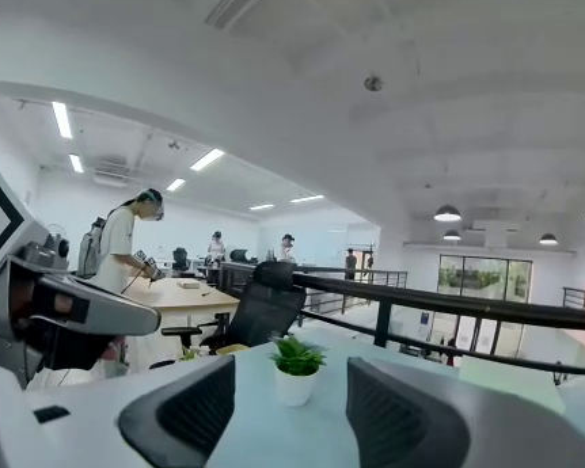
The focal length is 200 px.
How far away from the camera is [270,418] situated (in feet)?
1.105

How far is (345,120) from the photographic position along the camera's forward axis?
3211 millimetres

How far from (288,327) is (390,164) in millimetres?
4433

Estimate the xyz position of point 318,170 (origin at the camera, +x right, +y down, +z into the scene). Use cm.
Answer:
(37.2, -93.1, 293.8)

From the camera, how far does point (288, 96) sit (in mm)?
2358

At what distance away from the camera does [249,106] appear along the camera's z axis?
79.12 inches

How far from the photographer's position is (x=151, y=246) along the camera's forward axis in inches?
212.11

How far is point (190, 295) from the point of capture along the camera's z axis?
145.4cm

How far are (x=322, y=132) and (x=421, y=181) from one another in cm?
315.1

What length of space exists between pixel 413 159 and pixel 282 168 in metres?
3.112

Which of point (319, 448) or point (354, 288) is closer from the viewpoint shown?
point (319, 448)

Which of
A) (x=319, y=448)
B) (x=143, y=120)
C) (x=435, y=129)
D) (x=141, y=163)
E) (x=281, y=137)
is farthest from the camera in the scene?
(x=141, y=163)

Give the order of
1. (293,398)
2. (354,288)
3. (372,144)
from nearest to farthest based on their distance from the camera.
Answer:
(293,398) < (354,288) < (372,144)

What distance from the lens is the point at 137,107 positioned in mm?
1289

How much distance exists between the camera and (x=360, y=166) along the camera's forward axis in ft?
12.187

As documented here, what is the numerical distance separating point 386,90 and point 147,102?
9.675 ft

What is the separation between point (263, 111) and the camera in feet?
7.067

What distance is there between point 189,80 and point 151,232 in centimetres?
524.2

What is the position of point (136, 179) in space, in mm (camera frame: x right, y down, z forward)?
(-4493, -1681, 5079)

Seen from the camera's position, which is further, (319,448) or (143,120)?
(143,120)

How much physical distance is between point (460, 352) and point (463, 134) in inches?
154.88

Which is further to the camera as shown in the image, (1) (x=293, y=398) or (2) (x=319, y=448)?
(1) (x=293, y=398)

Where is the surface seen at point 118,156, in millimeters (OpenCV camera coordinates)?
(-4579, -2185, 4391)
